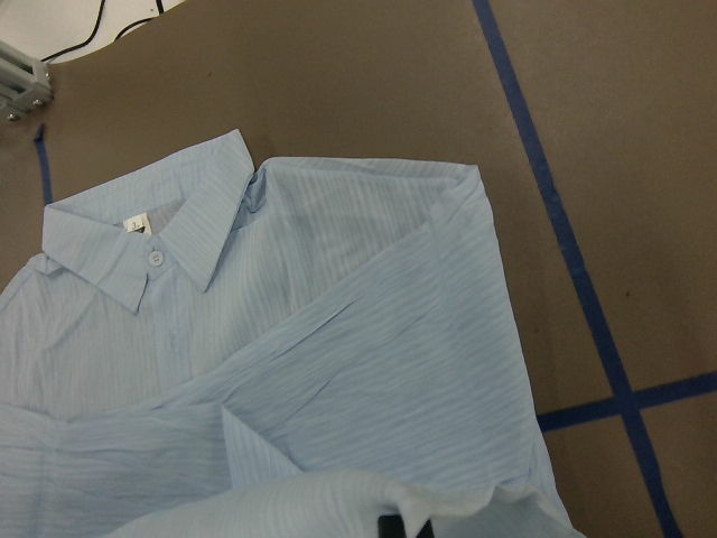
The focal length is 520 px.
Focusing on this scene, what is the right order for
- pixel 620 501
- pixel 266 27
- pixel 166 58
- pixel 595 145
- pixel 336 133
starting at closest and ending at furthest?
pixel 620 501
pixel 595 145
pixel 336 133
pixel 266 27
pixel 166 58

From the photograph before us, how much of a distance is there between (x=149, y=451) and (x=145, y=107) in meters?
0.283

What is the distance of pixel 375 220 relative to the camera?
1.168 feet

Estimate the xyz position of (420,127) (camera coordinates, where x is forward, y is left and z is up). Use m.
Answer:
(0.358, -0.042, 0.097)

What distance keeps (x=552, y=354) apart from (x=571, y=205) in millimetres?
91

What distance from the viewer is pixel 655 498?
10.96 inches

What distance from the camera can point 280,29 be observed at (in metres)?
0.411

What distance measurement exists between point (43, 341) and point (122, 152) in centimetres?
17.5

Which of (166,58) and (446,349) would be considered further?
(166,58)

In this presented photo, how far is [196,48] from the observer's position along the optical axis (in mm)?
437

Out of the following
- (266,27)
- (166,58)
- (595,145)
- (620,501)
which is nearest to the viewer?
(620,501)

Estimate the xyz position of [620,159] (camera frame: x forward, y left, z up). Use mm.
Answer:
(311, -156, 65)

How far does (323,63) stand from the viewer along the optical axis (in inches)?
15.48

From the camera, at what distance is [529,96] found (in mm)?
336

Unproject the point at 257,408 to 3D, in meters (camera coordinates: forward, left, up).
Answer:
(0.365, 0.072, -0.099)

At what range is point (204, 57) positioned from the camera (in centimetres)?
43.2

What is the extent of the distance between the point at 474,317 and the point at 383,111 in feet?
0.529

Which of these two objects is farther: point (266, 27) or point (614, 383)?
point (266, 27)

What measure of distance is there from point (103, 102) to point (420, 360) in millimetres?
364

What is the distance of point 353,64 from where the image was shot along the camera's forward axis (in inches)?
15.11

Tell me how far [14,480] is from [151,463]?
0.143m

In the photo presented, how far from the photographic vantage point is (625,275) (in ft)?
0.985

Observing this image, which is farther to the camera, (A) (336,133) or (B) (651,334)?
(A) (336,133)
